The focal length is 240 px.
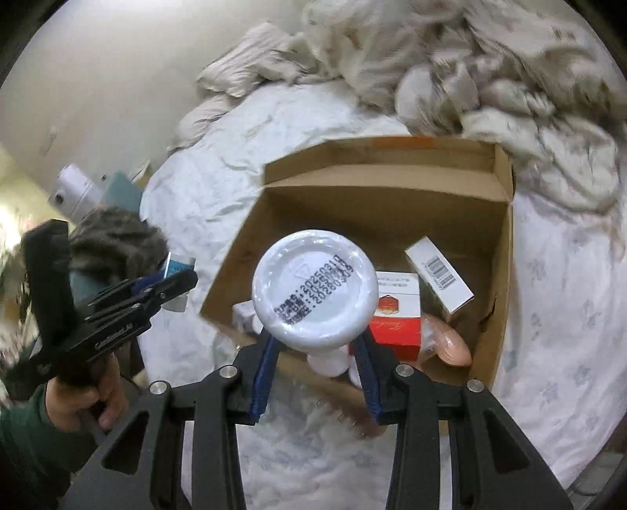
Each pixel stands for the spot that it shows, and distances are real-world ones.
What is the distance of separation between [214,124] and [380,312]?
126.7cm

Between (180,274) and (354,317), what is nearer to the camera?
(354,317)

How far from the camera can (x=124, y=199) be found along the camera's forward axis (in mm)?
811

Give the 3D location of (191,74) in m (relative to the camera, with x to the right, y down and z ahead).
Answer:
(-0.759, -1.141, 0.995)

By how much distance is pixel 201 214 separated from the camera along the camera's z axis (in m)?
0.568

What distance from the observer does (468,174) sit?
240 millimetres

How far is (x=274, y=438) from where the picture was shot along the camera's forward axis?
0.232 metres

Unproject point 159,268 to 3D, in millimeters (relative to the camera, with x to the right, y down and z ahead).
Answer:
(-390, 19, 514)

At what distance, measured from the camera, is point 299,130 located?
21.86 inches

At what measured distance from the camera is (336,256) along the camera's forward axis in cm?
9.4

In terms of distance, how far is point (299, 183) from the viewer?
0.926 ft

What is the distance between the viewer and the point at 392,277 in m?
0.218

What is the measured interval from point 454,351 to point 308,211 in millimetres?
235

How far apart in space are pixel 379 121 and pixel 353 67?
16.6cm

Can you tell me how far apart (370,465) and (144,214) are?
110.7 centimetres

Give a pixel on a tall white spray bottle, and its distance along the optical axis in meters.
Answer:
(316,288), 0.089 meters

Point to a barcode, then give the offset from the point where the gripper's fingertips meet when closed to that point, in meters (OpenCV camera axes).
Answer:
(439, 275), offset (0.111, -0.024, 0.069)

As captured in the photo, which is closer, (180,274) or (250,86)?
(180,274)

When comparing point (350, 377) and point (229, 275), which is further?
point (229, 275)
